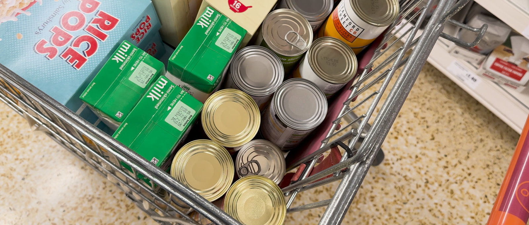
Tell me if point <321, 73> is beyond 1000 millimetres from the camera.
no

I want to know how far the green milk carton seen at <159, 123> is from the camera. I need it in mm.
489 millimetres.

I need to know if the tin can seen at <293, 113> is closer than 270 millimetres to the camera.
no

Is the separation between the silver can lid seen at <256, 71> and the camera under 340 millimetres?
no

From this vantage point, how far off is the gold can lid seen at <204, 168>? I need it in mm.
507 millimetres.

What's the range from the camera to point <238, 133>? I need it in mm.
Roughly 527 millimetres from the viewpoint.

